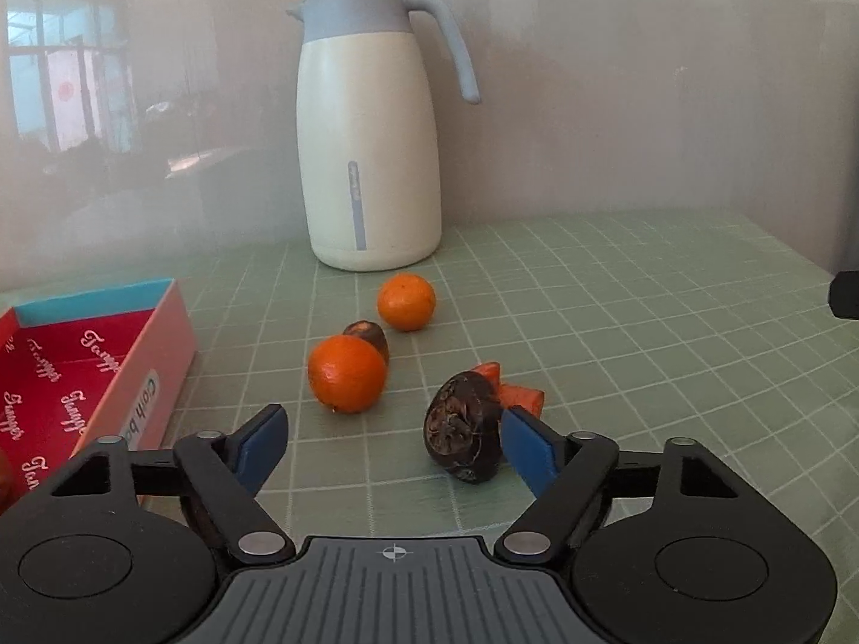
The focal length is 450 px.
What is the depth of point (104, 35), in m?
0.387
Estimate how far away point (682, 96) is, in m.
0.463
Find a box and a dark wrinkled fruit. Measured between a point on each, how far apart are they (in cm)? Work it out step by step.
Box: at (60, 373), depth ~ 28.8 cm
Dark wrinkled fruit: at (460, 430), depth ~ 18.2 cm
Offset in the image plane ~ 29.4 cm
Depth offset = 28.8 - 18.2 = 10.6 cm
Distance = sqrt(offset in the image plane**2 + depth offset**2) = sqrt(29.4**2 + 10.6**2) = 31.3 cm
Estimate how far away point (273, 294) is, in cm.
38.5
